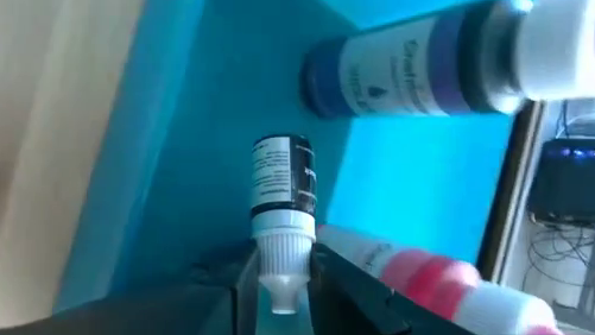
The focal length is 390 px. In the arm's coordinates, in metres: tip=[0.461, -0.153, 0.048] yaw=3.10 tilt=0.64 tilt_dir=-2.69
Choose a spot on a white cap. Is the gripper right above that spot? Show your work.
White cap: pixel (499, 311)
Spot straight below the gripper: (207, 232)
Offset right in the image ≈ 0.039 m
Offset up in the image ≈ -0.011 m
Image right, in the arm's axes = (cos(yaw), sin(yaw)) = (cos(3.10), sin(3.10)) = (-0.999, 0.042)
Image up, in the arm's axes = (-sin(yaw), cos(yaw)) = (-0.042, -0.999)
Move = offset right × image right + offset up × image up = 0.039 × (-0.999, 0.042) + (-0.011) × (-0.042, -0.999) = (-0.038, 0.013) m
Target = tip + move = (0.461, -0.153) + (-0.038, 0.013) = (0.423, -0.140) m
Distance to move = √((-0.038)² + 0.013²) = 0.040 m
Lined up (within 0.02 m)? 0.040 ≥ 0.02, so no
